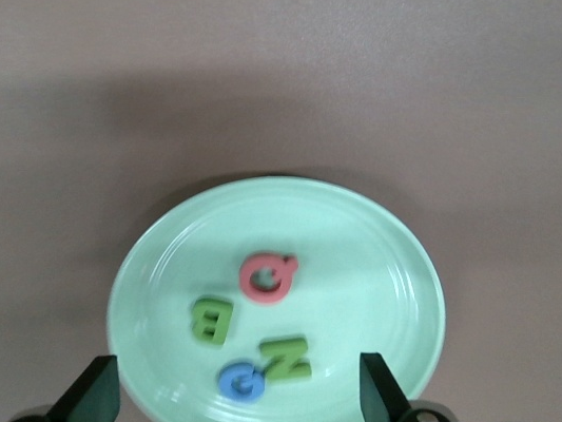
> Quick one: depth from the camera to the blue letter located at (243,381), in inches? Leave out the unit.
10.7
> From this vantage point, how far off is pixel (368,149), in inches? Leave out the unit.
9.2
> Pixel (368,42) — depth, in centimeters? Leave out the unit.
21.4
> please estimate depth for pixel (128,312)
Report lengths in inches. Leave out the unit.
9.4
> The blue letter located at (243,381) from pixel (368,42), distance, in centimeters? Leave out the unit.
22.3
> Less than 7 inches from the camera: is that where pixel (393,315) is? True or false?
False
